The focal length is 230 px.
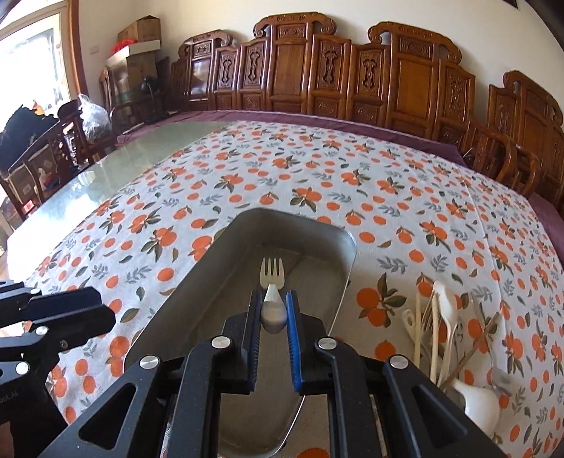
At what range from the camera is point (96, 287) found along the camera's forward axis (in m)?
0.223

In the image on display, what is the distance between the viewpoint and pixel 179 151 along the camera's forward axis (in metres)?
0.537

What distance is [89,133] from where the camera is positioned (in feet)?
3.821

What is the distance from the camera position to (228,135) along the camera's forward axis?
60.2cm

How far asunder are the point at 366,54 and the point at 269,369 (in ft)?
4.532

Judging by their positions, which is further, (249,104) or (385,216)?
(249,104)

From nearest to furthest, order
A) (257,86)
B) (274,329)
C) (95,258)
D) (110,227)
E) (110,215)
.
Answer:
(274,329) < (95,258) < (110,227) < (110,215) < (257,86)

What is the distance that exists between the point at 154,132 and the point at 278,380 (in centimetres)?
90.5

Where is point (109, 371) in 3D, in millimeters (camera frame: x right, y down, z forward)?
(-168, 138, 147)

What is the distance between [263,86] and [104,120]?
3.989 ft

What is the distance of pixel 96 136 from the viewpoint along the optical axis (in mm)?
1203

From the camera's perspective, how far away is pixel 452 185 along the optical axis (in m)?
0.403

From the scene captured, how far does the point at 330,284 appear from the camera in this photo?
0.752 feet

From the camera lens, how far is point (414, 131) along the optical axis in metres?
0.995

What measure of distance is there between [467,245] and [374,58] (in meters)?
1.153

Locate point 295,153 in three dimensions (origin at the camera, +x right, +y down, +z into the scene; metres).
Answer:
(0.030, -0.164, 0.484)

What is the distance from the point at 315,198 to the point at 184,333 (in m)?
0.260

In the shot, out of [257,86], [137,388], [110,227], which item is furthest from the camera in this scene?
[257,86]

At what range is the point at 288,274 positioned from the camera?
24.2 cm

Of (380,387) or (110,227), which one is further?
(110,227)

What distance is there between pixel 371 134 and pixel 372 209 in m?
0.779

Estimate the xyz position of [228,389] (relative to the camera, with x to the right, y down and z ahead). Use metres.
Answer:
(-0.017, 0.052, 0.060)

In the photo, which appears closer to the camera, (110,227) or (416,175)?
(110,227)
